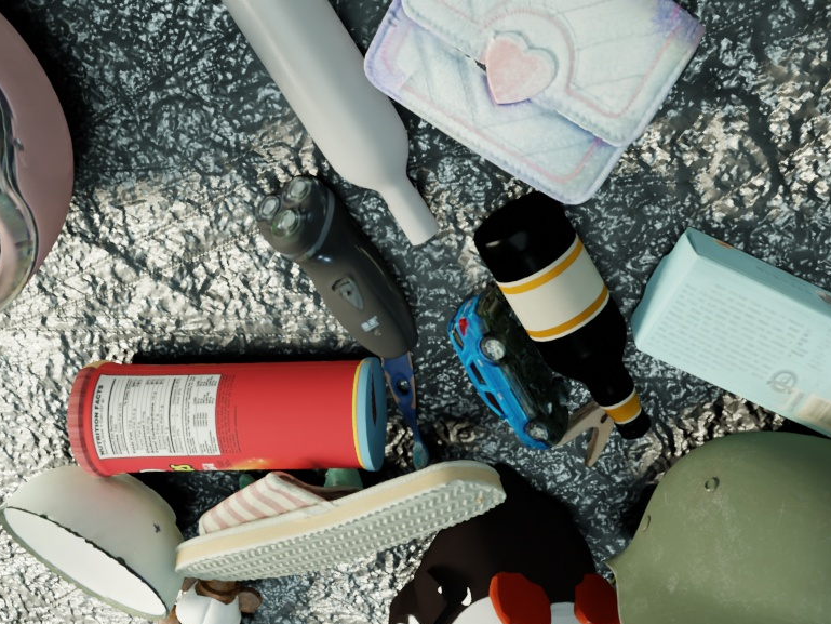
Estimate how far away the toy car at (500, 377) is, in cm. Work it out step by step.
Opposite edges: (462, 301), (559, 441)
True span across the line of sight ≈ 11.7 cm
Span in the image = √((559 - 462)² + (441 - 301)²) = 170 px
Focal length ≈ 990 px
Distance = focal length · true span / span in the image = 990 · 11.7 / 170 = 68.1 cm
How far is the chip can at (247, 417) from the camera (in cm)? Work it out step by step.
Opposite edges: (68, 419), (386, 415)
True span across the line of sight ≈ 23.0 cm
Span in the image = √((386 - 68)² + (419 - 415)²) = 318 px
Distance = focal length · true span / span in the image = 990 · 23.0 / 318 = 71.6 cm
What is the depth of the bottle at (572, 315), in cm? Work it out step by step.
Opposite edges: (505, 204), (641, 436)
True span across the line of sight ≈ 17.8 cm
Span in the image = √((641 - 505)² + (436 - 204)²) = 269 px
Distance = focal length · true span / span in the image = 990 · 17.8 / 269 = 65.5 cm
